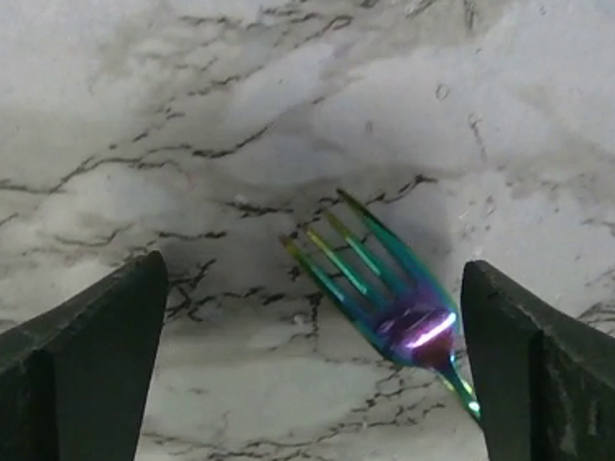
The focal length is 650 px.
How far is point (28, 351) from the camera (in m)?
0.092
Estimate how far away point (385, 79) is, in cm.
14.7
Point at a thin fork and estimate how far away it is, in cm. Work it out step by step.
Position in the image: (398, 305)
Endpoints: (368, 342), (435, 280)
Size in pixels = √((435 - 368)² + (342 - 280)²) = 91 px
Physical size ≈ 2.3 cm
Depth = focal length × physical size / size in pixels = 650 × 2.3 / 91 = 16.4 cm
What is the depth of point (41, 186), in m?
0.147
